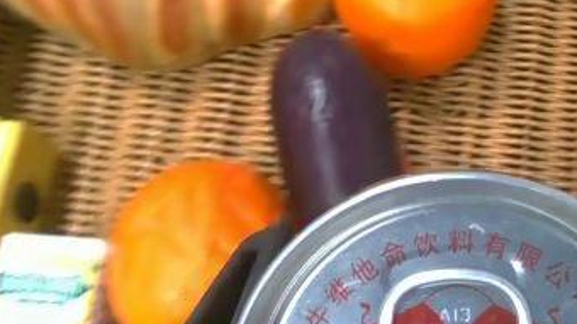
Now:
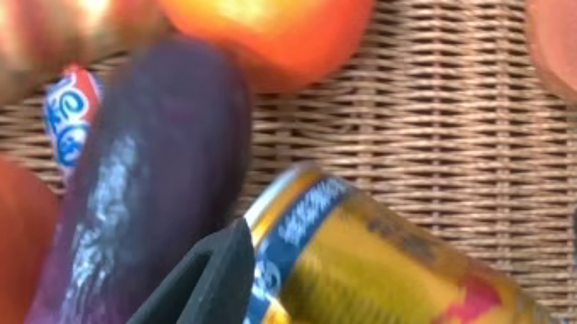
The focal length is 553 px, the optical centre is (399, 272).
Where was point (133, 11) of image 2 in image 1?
[309, 1]
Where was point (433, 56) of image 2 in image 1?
[530, 63]
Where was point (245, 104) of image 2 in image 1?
[397, 81]
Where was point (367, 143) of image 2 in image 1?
[471, 126]
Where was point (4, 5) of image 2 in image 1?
out of view
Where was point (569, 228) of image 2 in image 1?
out of view
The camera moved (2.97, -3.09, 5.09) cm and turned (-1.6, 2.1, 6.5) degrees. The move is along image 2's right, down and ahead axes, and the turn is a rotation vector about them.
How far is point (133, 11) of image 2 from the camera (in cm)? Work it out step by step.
In image 1: (309, 1)
Lens distortion: small
Corrected for the turn = (309, 1) rotated by (1.6, -2.1, -6.5) degrees = (255, -7)
Shift in x = 255 - 133 = 122 px
Pixels from centre = 255 - 399 = -144 px
Depth = (focal length · move right - pixels from centre · move ahead) / shift = (553 · 2.97 - (-144) · 5.09) / 122 = (1642.41 - (-732.96)) / 122 = 2375.37 / 122 = 19.5 cm
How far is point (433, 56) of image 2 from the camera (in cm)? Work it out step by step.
In image 1: (530, 63)
Lens distortion: small
Corrected for the turn = (530, 63) rotated by (1.6, -2.1, -6.5) degrees = (485, 34)
Shift in x = 485 - 433 = 52 px
Pixels from centre = 485 - 399 = 86 px
Depth = (focal length · move right - pixels from centre · move ahead) / shift = (553 · 2.97 - 86 · 5.09) / 52 = (1642.41 - 437.74) / 52 = 1204.67 / 52 = 23.2 cm
